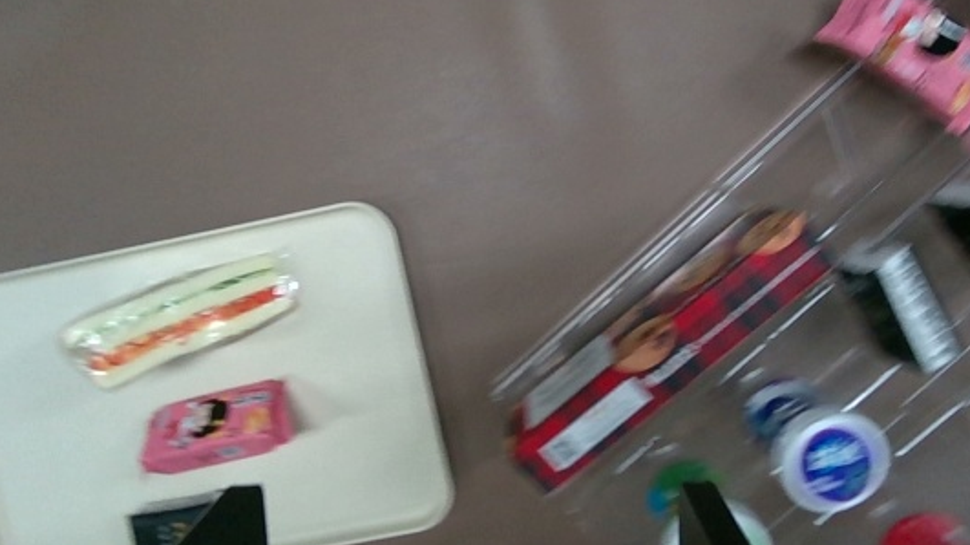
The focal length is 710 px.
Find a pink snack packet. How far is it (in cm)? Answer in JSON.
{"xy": [886, 26], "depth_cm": 46.3}
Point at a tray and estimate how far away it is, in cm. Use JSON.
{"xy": [46, 443], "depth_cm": 56.8}
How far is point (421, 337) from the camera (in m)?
0.56
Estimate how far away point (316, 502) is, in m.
0.57
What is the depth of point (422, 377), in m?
0.56
